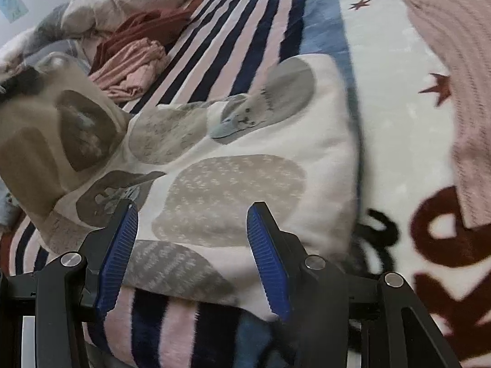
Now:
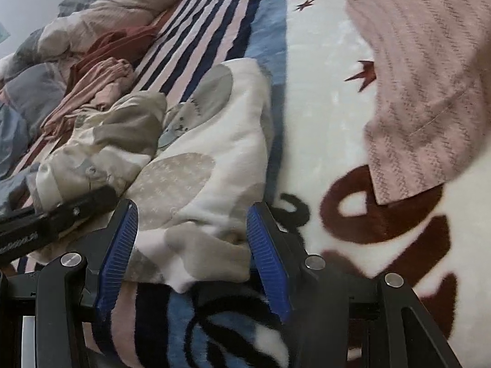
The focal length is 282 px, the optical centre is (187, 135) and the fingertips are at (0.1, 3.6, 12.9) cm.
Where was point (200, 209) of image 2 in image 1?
[301, 228]
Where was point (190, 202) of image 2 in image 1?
[289, 218]
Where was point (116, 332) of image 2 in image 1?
[165, 353]
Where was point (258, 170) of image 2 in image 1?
[352, 185]
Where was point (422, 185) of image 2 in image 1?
out of view
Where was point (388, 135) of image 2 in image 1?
[474, 158]
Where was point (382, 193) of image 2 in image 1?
[470, 217]
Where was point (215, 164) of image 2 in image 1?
[305, 173]
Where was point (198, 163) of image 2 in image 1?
[279, 167]
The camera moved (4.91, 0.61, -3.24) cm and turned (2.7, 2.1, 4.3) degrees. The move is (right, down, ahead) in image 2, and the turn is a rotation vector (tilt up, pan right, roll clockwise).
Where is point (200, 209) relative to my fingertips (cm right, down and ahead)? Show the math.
In image 1: (301, 228)
Lens distortion: too large to triangulate
Estimated depth ~ 16.2 cm
Right of the camera = (x - centre x) * depth / focal length = (200 - 187) * 16.2 / 282 = 0.7 cm
Down from the camera = (y - centre y) * depth / focal length = (209 - 135) * 16.2 / 282 = 4.3 cm
Offset = (right, down, depth) - fingertips = (0.7, 4.3, 16.2) - (0.1, 3.6, 12.9) = (0.6, 0.7, 3.3) cm
Would closing now pinch that exact spot? no
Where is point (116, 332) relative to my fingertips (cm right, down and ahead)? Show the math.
In image 1: (165, 353)
Lens distortion: too large to triangulate
Estimated depth ~ 18.4 cm
Right of the camera ~ -5.9 cm
Down from the camera ~ 16.1 cm
Offset = (right, down, depth) - fingertips = (-5.9, 16.1, 18.4) - (0.1, 3.6, 12.9) = (-6.0, 12.5, 5.5) cm
Would closing now pinch that exact spot? no
